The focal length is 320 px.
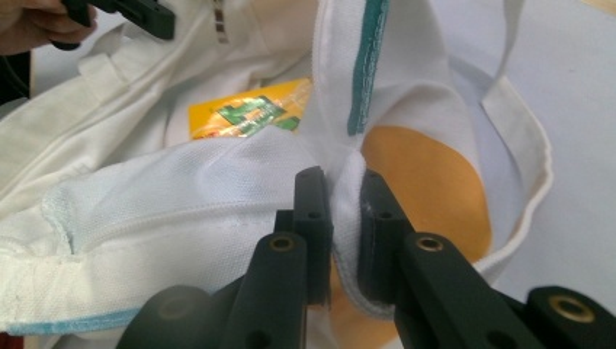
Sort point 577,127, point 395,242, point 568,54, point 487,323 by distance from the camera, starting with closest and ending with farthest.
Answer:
1. point 487,323
2. point 395,242
3. point 577,127
4. point 568,54

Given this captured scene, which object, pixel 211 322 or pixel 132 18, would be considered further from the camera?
pixel 132 18

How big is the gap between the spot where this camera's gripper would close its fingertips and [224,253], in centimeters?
5.7

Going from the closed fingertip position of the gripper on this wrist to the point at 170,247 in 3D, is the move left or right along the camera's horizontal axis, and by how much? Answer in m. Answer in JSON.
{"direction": "left", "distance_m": 0.072}

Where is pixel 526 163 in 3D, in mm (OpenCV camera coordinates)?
(146, -7, 208)

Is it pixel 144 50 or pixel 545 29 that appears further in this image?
pixel 545 29

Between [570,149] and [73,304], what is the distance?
299 millimetres

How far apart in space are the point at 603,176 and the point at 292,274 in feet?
0.761

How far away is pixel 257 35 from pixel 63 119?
0.148m

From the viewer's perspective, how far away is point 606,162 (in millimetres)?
202

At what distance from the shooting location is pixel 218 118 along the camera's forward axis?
0.694 ft

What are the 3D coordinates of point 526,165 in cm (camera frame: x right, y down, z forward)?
(14.5, -0.6, 20.8)

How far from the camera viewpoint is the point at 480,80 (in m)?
0.254

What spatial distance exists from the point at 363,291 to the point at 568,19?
0.336 meters

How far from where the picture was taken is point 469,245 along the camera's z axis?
177mm

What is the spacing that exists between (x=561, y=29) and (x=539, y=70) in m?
0.058

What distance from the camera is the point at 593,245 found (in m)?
0.176

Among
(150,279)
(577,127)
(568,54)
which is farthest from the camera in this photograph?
(568,54)

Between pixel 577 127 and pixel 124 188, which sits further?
pixel 577 127

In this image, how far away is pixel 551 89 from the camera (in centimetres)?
23.9

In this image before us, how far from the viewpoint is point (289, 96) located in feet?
0.695

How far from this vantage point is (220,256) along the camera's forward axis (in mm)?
135

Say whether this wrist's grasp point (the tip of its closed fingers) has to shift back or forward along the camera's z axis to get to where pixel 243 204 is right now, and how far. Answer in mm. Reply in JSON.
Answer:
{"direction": "forward", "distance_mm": 36}

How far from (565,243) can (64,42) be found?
39.5 cm

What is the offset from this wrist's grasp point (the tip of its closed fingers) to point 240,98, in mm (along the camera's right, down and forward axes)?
(-55, -59, 105)

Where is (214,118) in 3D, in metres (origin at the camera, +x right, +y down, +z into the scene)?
(-0.063, -0.037, 0.212)

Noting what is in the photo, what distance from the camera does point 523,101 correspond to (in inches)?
9.33
